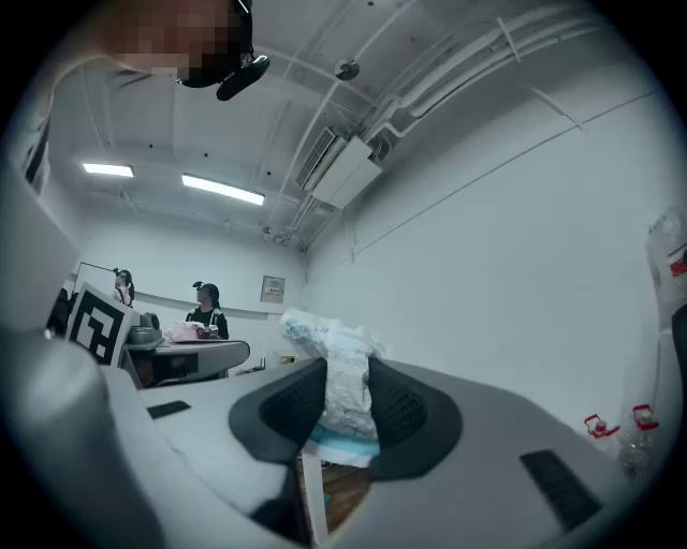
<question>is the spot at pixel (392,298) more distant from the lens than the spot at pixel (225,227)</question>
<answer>no</answer>
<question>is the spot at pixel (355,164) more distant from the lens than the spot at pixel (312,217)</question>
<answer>no</answer>
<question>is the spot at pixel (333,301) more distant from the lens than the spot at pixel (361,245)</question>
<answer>yes</answer>
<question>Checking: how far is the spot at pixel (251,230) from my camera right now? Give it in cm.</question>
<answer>317 cm</answer>
